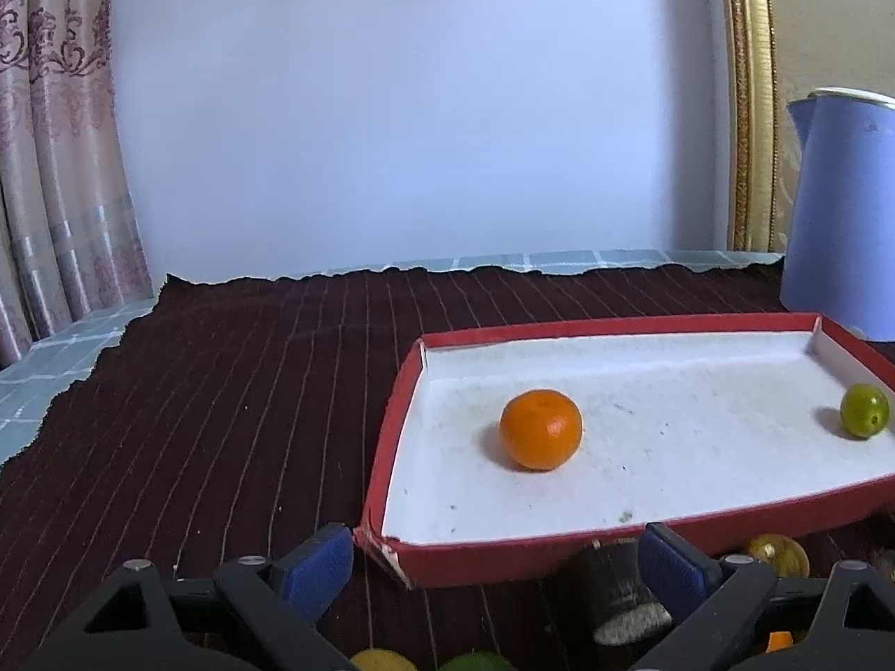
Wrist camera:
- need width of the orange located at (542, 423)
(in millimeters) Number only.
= 42
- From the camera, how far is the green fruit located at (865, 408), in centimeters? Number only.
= 25.5
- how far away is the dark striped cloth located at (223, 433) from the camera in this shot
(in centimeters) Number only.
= 32.0
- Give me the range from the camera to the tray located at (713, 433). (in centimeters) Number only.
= 28.7
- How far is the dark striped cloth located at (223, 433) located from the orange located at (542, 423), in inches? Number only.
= 8.5
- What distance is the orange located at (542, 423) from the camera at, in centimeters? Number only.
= 25.7
